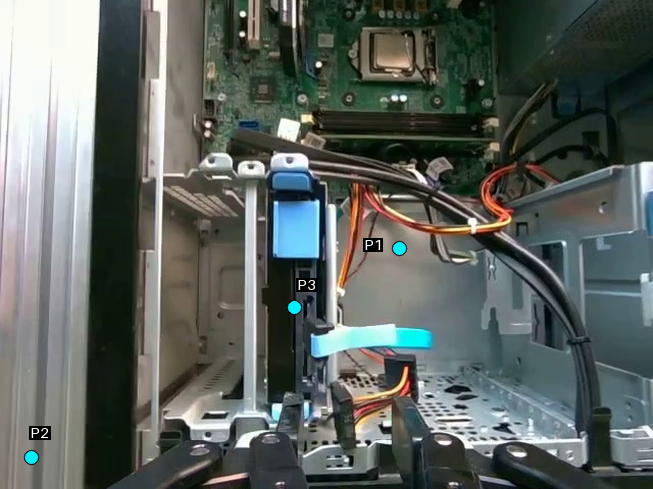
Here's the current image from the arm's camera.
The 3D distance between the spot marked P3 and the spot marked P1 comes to 18.0 centimetres.
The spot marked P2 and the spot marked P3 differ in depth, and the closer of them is the spot marked P3.
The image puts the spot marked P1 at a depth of 34.8 centimetres.
